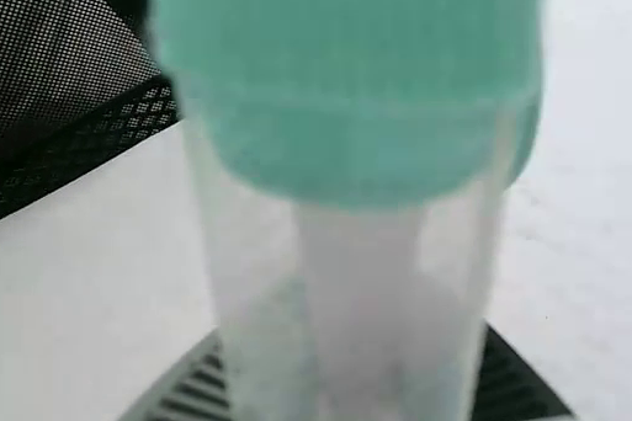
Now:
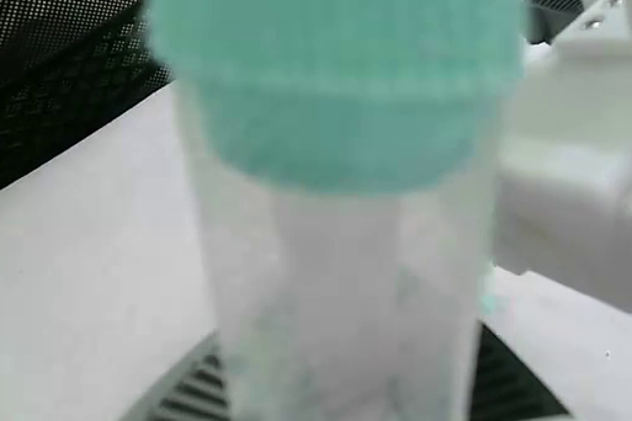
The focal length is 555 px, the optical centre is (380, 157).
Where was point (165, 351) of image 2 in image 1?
[132, 366]
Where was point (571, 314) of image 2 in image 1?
[499, 297]
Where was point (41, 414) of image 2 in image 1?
out of view
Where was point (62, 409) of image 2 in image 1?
out of view
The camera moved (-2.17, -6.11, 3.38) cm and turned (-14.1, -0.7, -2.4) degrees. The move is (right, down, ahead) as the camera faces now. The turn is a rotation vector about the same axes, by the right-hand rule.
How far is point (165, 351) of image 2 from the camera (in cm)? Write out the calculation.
Match in image 1: (132, 366)
Lens distortion: small
With the camera's turn undone = (132, 366) rotated by (14.1, 0.7, 2.4) degrees = (148, 210)
Parallax in y = 210 - 351 = -141 px
Pixels from centre = 210 - 157 = 53 px
Depth = (focal length * move down - pixels from centre * move ahead) / parallax = (555 * (-6.11) - 53 * 3.38) / (-141) = (-3391.05 - 179.14) / (-141) = -3570.19 / (-141) = 25.3 cm
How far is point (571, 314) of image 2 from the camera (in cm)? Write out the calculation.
Match in image 1: (499, 297)
Lens distortion: small
With the camera's turn undone = (499, 297) rotated by (14.1, 0.7, 2.4) degrees = (499, 163)
Parallax in y = 163 - 314 = -151 px
Pixels from centre = 163 - 157 = 6 px
Depth = (focal length * move down - pixels from centre * move ahead) / parallax = (555 * (-6.11) - 6 * 3.38) / (-151) = (-3391.05 - 20.28) / (-151) = -3411.33 / (-151) = 22.6 cm
